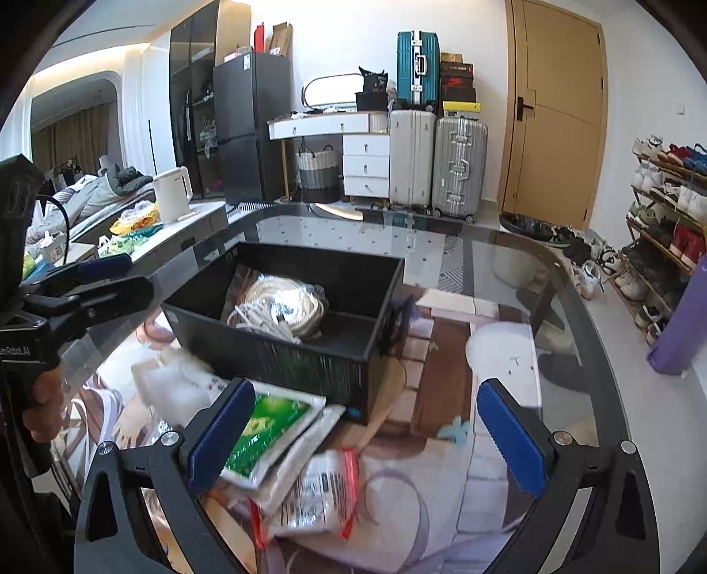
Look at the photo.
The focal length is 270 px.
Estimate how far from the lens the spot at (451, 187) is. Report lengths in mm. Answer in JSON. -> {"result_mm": 1642}
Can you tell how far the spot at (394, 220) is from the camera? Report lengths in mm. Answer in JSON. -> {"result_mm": 563}
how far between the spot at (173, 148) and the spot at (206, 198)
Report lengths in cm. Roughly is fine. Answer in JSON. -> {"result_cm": 80}
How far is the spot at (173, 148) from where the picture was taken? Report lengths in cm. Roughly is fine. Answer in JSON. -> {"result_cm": 205}
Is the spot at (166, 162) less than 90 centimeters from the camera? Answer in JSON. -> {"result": false}
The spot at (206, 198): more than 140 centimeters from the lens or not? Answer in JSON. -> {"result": true}
